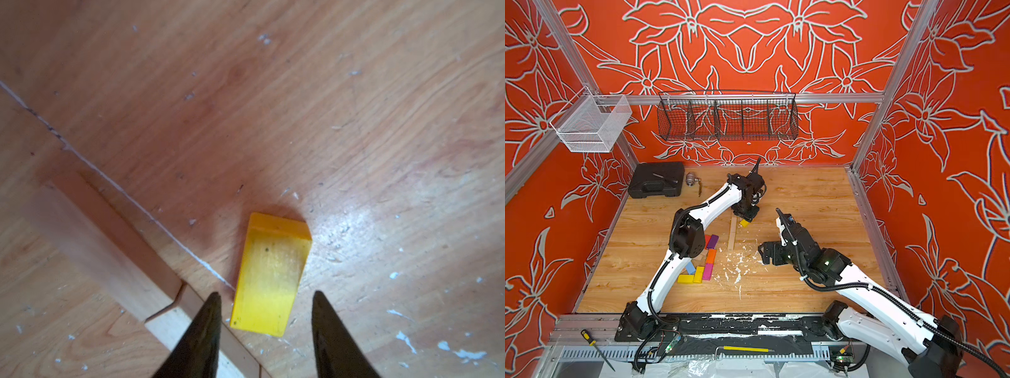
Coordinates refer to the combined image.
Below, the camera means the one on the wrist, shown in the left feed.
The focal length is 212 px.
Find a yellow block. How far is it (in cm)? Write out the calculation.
Position in the image: (271, 275)
Endpoints: (260, 333), (283, 217)
Apparent size = sqrt((283 - 260)^2 + (333 - 217)^2) = 118 px
True size: about 6.0 cm
Distance from the camera = focal length * true size / apparent size = 212 * 6.0 / 118 = 10.8 cm
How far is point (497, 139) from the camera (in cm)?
9.2
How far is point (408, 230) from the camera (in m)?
0.107
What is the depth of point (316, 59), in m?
0.083
